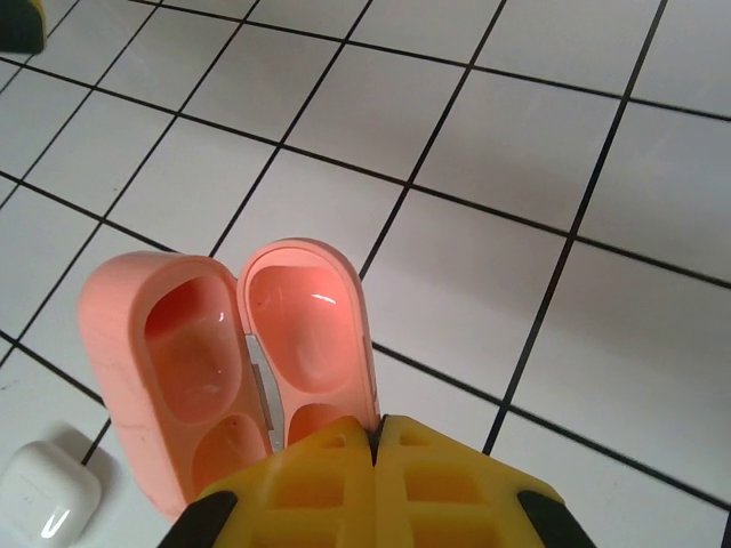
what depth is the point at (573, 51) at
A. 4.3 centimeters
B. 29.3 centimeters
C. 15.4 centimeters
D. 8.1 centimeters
B
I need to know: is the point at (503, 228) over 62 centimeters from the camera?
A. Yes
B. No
B
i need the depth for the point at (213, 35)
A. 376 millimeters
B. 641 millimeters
A
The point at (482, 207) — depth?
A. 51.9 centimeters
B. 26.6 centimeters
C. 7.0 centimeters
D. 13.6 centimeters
B
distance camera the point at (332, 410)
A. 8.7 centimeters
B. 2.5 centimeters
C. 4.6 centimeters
A
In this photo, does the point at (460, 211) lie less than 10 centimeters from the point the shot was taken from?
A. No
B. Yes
A
